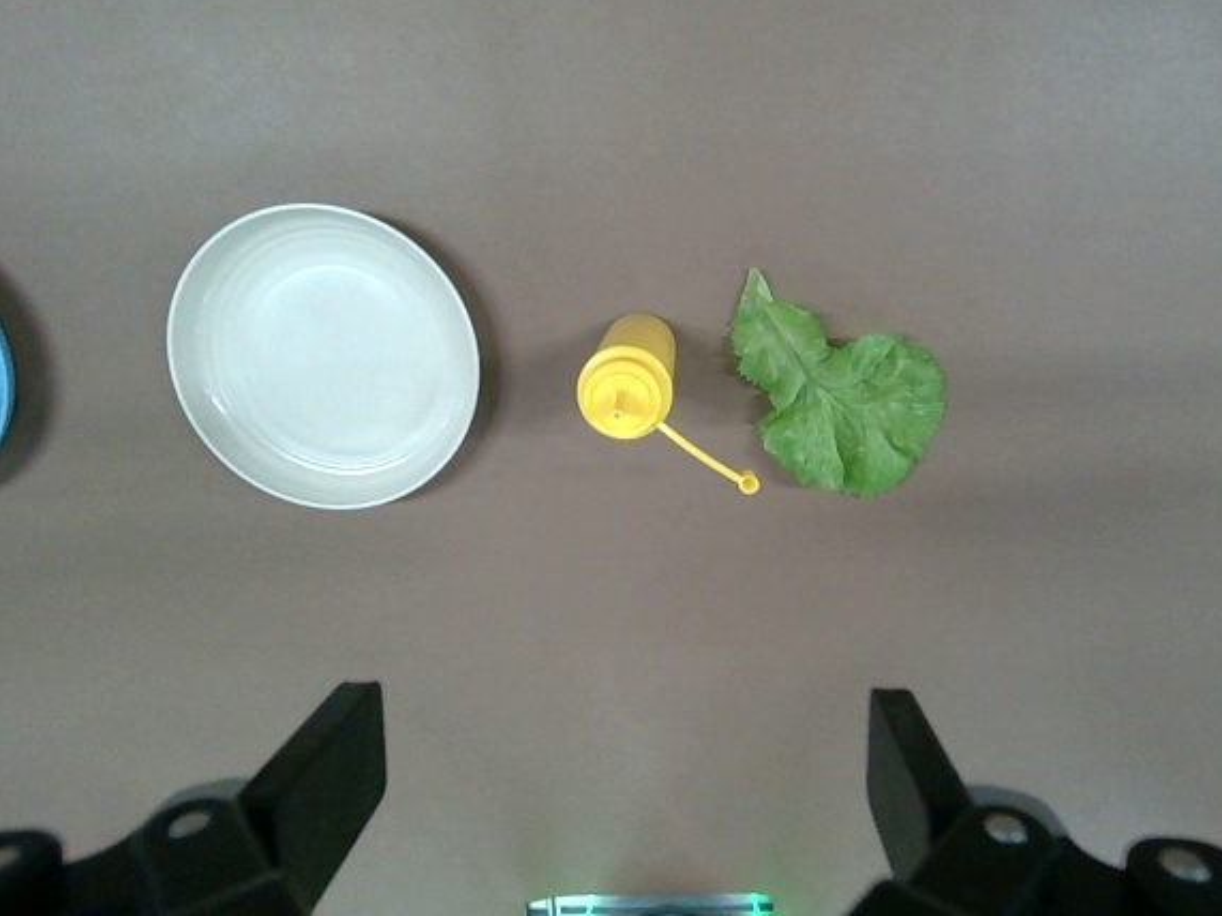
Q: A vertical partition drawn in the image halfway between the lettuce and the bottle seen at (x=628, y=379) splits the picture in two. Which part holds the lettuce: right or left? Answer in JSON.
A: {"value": "right"}
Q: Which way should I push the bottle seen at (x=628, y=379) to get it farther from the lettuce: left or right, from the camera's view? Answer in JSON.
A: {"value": "left"}
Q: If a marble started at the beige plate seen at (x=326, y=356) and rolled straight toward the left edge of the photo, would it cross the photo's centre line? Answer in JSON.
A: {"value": "no"}
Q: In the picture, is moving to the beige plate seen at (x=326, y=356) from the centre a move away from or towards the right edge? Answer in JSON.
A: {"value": "away from"}
